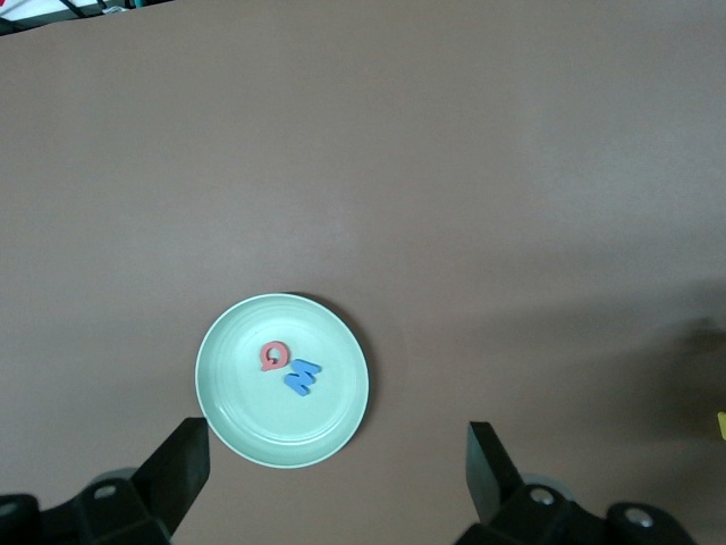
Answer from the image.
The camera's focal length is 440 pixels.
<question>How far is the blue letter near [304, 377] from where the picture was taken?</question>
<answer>I'd say 19.8 in.</answer>
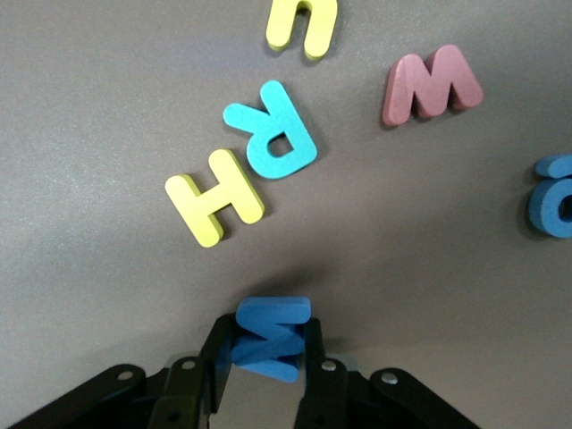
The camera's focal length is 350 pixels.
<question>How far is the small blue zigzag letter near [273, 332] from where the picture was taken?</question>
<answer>I'd say 5.8 in.</answer>
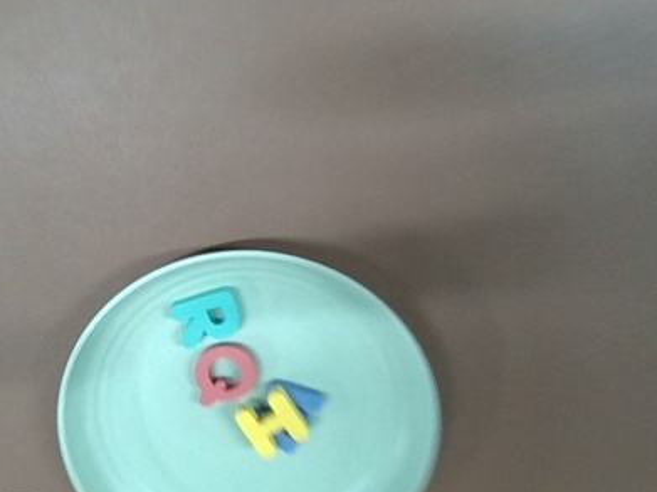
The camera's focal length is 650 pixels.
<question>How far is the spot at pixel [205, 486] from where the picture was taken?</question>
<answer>I'd say 14.2 in.</answer>
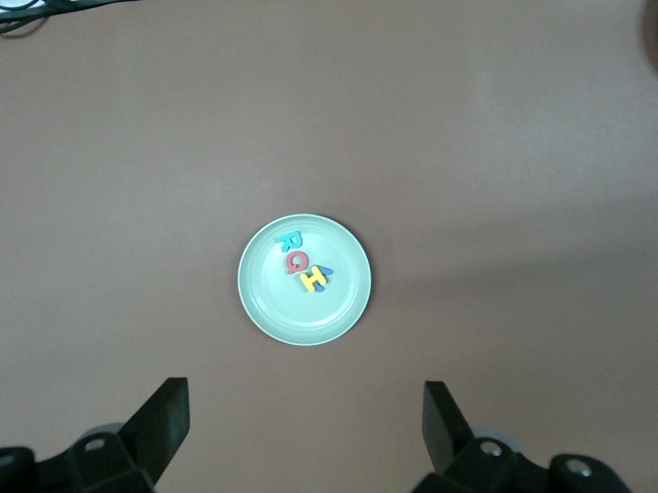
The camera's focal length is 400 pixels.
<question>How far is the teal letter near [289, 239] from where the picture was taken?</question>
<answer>I'd say 23.9 in.</answer>
